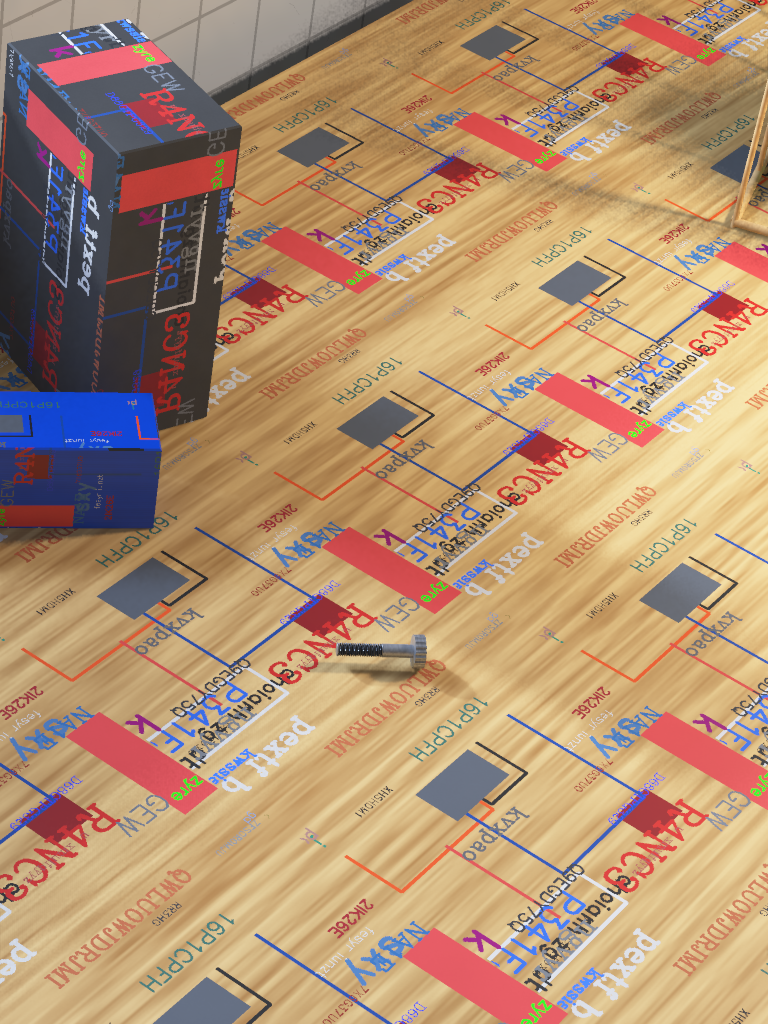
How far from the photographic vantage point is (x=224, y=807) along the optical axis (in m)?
1.13

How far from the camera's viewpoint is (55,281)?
127.4 cm

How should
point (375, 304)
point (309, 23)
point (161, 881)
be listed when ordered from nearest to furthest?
1. point (161, 881)
2. point (375, 304)
3. point (309, 23)

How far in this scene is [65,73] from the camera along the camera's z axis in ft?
4.05

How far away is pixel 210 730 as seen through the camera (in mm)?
1159

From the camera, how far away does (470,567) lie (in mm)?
1263

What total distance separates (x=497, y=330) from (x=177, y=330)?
0.20 m

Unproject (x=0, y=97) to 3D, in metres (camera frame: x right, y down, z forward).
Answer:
(-0.194, -0.210, 1.439)

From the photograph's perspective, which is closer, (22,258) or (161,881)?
(161,881)

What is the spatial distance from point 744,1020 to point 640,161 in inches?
24.17

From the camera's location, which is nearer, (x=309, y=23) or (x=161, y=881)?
(x=161, y=881)

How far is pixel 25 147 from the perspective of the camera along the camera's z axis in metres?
1.26

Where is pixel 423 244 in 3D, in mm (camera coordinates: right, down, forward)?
(20, -138, 1461)

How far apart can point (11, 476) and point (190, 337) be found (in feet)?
0.38

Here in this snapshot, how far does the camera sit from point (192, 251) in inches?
49.24

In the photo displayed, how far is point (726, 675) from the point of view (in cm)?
123.0

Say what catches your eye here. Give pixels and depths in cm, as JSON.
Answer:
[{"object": "box", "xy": [113, 218], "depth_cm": 121.2}]

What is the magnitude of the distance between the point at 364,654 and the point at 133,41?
29.6 centimetres
